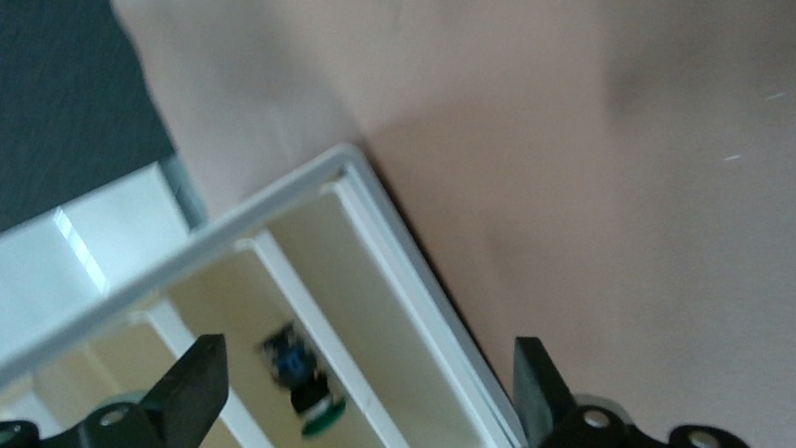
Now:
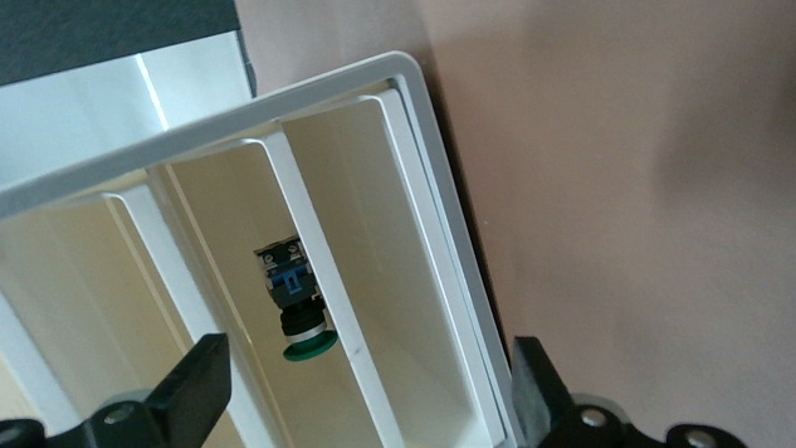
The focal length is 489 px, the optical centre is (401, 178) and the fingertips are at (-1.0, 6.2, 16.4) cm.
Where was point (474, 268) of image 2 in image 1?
[448, 307]
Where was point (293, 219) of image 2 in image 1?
[290, 302]
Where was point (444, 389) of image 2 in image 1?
[457, 435]
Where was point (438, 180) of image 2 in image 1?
[400, 241]
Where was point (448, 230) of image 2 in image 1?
[418, 279]
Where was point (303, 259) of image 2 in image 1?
[300, 340]
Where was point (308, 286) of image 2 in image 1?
[309, 363]
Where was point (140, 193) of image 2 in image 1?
[162, 307]
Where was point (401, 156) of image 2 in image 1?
[365, 229]
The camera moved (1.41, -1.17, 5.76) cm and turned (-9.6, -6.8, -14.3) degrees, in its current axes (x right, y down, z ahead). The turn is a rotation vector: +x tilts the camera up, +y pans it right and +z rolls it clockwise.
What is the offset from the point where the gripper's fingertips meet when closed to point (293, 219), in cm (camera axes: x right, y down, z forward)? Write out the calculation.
Match in image 1: (290, 302)
Lens distortion: small
With the camera's turn undone = (290, 302) rotated by (9.6, 6.8, 14.3) degrees = (335, 194)
Parallax in x = 335 - 293 = 42 px
Pixels from centre = 335 - 401 = -66 px
Depth = (focal length * move right - pixels from centre * move ahead) / parallax = (489 * 1.41 - (-66) * 5.76) / 42 = (689.49 - (-380.16)) / 42 = 1069.65 / 42 = 25.5 cm
Right of the camera = (x - centre x) * depth / focal length = (293 - 401) * 25.5 / 489 = -5.6 cm
Down from the camera = (y - centre y) * depth / focal length = (219 - 178) * 25.5 / 489 = 2.1 cm
Offset = (right, down, depth) - fingertips = (-5.6, 2.1, 25.5) - (-1.0, 6.2, 16.4) = (-4.6, -4.1, 9.1) cm
If I closed now, would that point be between the fingertips? no
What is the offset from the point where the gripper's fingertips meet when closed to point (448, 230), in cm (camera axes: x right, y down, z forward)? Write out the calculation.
Match in image 1: (418, 279)
Lens distortion: small
With the camera's turn undone = (418, 279) rotated by (9.6, 6.8, 14.3) degrees = (460, 205)
Parallax in y = 205 - 230 = -25 px
Pixels from centre = 205 - 178 = 27 px
Depth = (focal length * move down - pixels from centre * move ahead) / parallax = (489 * (-1.17) - 27 * 5.76) / (-25) = (-572.13 - 155.52) / (-25) = -727.65 / (-25) = 29.1 cm
Right of the camera = (x - centre x) * depth / focal length = (448 - 401) * 29.1 / 489 = 2.8 cm
Down from the camera = (y - centre y) * depth / focal length = (230 - 178) * 29.1 / 489 = 3.1 cm
Offset = (right, down, depth) - fingertips = (2.8, 3.1, 29.1) - (-1.0, 6.2, 16.4) = (3.8, -3.1, 12.7) cm
If I closed now, would that point be between the fingertips? no
